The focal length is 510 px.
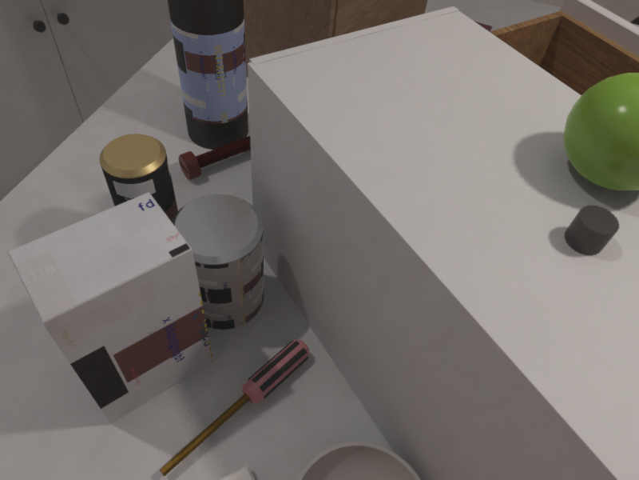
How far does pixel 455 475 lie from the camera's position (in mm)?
335

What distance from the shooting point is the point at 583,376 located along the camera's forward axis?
0.776 feet

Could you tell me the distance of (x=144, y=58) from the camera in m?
1.521

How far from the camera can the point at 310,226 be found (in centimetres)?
38.9

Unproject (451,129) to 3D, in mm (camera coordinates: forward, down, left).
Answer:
(346, -75, -90)

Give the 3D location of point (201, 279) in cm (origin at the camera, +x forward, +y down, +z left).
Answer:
(40.8, 3.2, 9.4)

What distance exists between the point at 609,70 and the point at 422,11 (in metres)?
0.342

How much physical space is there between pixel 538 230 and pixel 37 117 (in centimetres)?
145.6

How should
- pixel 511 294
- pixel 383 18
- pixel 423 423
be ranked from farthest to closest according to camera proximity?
pixel 383 18, pixel 423 423, pixel 511 294

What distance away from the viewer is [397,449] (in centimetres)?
40.7

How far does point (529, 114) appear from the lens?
1.193 ft

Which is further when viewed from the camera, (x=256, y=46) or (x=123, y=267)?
(x=256, y=46)

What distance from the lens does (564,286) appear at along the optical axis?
0.269 metres

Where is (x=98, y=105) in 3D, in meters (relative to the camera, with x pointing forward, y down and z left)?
(1.505, -0.397, 0.651)

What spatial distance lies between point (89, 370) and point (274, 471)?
161 mm

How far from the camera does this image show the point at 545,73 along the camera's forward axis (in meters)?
0.399

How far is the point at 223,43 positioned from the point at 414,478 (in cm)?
43.8

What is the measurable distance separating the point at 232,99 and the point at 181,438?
0.363 meters

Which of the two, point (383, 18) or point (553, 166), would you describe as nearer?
point (553, 166)

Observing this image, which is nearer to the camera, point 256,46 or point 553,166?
point 553,166

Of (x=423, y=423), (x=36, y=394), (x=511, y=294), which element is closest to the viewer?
(x=511, y=294)

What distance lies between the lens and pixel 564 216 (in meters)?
0.302

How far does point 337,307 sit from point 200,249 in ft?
0.380
